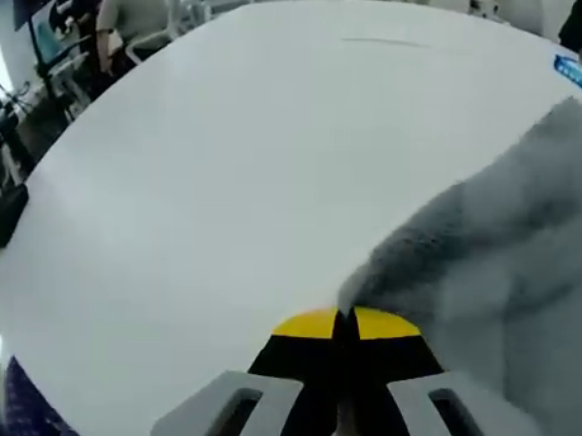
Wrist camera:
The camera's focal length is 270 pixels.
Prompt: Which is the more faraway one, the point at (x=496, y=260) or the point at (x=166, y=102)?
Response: point at (x=166, y=102)

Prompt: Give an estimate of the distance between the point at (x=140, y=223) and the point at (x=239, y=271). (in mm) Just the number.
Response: 98

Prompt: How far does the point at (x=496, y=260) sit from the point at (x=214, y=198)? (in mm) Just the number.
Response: 185

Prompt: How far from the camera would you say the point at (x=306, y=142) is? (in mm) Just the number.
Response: 214

